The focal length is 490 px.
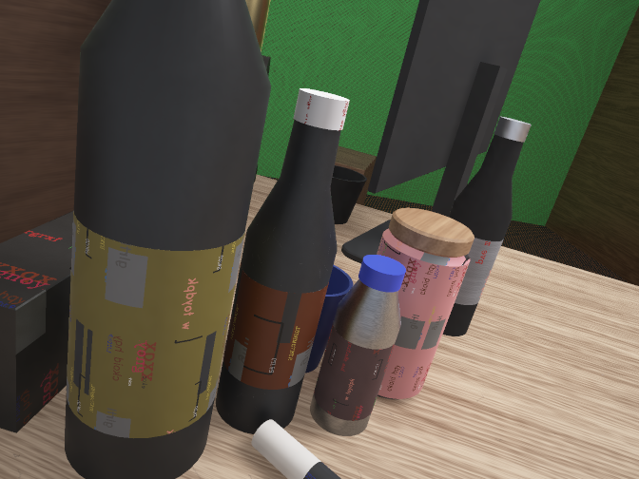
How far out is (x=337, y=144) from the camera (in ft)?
0.95

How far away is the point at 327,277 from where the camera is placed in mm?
315

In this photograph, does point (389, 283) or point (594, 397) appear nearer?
point (389, 283)

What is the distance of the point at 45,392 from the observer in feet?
1.04

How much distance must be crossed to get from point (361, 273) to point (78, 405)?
18.5 cm

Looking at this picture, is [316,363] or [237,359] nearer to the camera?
[237,359]

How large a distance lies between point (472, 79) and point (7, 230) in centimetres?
53.1

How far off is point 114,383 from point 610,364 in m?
0.54

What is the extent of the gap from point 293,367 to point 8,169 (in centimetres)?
28.3

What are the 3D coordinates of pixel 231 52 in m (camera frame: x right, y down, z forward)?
(-0.038, -0.080, 0.210)

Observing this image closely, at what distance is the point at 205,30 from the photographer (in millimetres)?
203

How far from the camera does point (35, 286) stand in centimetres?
29.0

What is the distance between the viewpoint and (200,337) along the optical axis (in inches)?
10.21

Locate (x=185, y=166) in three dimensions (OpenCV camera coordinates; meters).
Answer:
(-0.058, -0.032, 0.213)

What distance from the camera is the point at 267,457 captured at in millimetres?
315

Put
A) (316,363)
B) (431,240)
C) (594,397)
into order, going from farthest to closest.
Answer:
(594,397)
(316,363)
(431,240)

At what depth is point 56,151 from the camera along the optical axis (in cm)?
43.1
